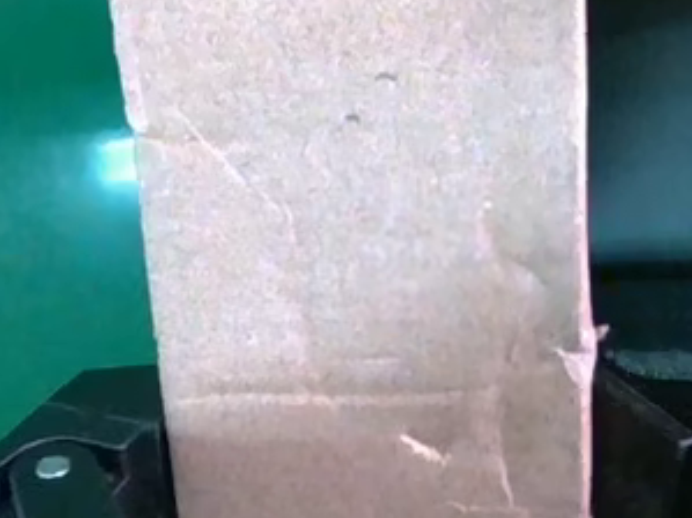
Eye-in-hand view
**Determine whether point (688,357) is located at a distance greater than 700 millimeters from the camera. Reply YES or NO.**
NO

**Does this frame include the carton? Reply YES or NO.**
YES

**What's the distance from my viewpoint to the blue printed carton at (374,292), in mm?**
Can't see any blue printed carton

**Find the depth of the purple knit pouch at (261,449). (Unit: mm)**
Can't see any purple knit pouch

